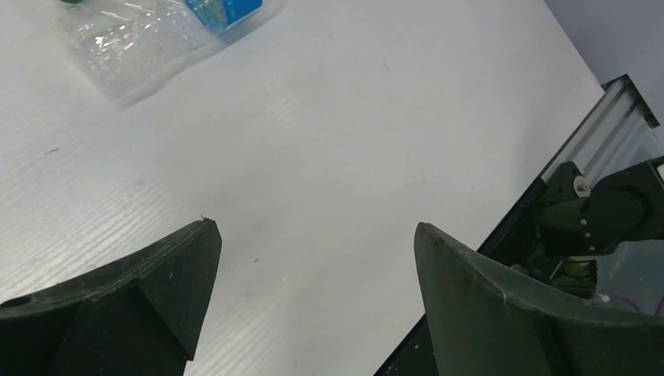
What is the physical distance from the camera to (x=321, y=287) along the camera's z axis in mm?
345

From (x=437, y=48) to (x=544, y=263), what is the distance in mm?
273

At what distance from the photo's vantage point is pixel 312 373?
32.9 centimetres

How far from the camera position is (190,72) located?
1.089ft

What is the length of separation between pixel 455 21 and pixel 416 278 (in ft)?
1.007

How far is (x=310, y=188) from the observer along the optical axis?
0.358 m

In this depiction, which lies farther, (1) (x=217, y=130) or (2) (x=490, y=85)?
(2) (x=490, y=85)

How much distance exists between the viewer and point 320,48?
0.388 m

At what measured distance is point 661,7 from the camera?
51.8 cm

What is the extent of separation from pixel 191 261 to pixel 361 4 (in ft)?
1.236

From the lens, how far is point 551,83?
1.720 ft

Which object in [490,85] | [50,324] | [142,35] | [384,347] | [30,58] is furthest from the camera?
[490,85]

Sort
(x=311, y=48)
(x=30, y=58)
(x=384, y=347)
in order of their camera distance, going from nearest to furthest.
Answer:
(x=30, y=58) → (x=384, y=347) → (x=311, y=48)

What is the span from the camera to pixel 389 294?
371mm

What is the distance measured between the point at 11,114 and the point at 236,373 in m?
0.250

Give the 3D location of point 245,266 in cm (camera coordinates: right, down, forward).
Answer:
(-7.1, 6.3, 32.2)

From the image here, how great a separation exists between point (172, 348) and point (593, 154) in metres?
0.589

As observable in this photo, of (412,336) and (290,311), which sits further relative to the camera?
(412,336)

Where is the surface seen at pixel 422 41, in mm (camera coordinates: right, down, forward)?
(102, -165, 445)

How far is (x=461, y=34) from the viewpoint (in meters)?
0.472

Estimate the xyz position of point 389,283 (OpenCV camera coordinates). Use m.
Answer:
(0.054, 0.089, 0.373)

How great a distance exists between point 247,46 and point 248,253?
0.186 m

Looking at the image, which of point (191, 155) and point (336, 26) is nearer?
point (191, 155)
